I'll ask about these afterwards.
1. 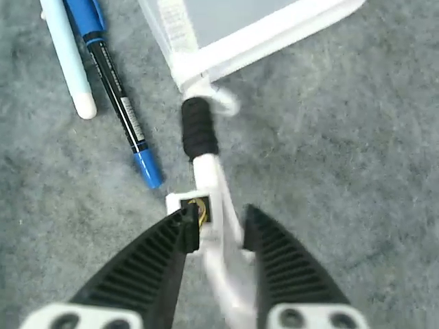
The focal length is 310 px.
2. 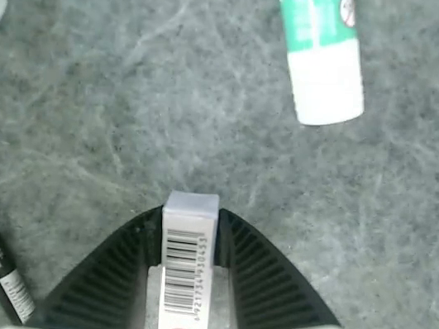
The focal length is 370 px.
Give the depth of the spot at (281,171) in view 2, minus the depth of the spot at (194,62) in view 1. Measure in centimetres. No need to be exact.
-6 cm
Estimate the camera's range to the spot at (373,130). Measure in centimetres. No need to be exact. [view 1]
about 21 cm
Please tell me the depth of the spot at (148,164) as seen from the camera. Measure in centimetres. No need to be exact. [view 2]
about 13 cm
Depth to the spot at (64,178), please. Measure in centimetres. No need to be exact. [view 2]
about 13 cm
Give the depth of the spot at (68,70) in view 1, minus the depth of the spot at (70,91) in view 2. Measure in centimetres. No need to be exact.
6 cm
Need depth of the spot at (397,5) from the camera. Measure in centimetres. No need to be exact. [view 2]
about 12 cm
